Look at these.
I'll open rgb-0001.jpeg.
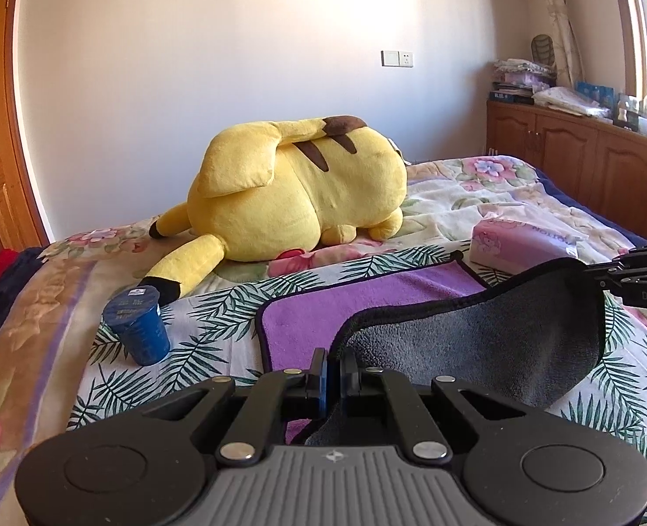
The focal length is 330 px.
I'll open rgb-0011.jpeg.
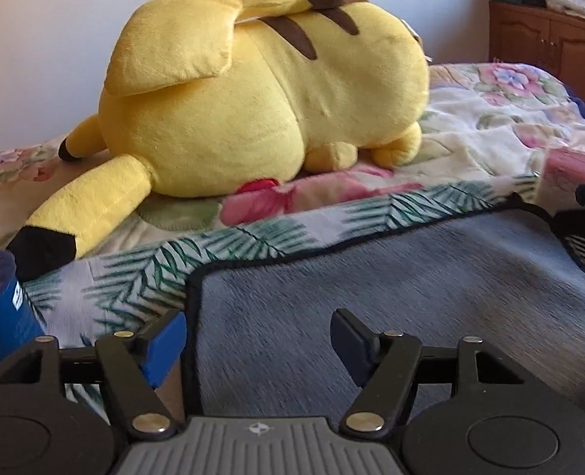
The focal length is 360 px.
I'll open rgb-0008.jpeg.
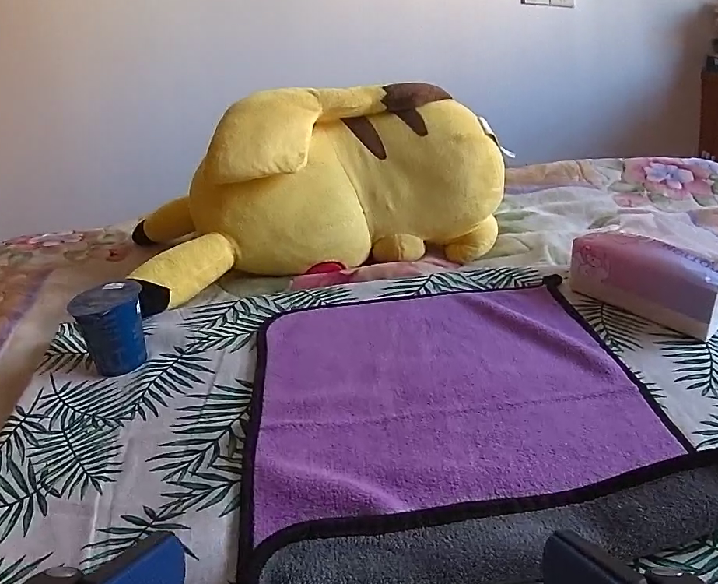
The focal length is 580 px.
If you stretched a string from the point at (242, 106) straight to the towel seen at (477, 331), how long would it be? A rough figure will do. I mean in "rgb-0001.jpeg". about 143 centimeters
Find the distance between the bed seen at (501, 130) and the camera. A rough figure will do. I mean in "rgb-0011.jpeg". about 48 centimeters
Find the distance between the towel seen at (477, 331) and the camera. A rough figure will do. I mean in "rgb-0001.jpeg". about 18 centimeters
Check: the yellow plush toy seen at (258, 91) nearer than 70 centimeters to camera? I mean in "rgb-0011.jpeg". yes
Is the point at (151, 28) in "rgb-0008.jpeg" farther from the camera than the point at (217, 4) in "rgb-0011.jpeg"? yes
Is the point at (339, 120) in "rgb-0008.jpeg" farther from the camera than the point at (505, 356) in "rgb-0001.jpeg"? yes
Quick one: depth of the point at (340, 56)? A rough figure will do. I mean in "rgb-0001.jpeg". about 130 centimeters
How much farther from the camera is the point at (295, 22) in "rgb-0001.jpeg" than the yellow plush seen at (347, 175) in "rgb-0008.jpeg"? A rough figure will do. 51 centimeters
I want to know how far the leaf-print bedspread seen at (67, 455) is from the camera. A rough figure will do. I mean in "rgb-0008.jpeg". about 37 centimeters
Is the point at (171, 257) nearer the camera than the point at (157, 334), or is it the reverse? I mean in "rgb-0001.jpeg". the point at (157, 334)
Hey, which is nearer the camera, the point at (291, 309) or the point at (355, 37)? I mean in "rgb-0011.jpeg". the point at (291, 309)
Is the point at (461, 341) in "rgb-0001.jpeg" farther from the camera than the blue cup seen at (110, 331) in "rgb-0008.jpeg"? no
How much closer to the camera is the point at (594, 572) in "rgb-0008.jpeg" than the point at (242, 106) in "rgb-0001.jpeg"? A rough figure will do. 121 centimeters
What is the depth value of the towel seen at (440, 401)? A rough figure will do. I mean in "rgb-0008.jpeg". about 39 centimeters
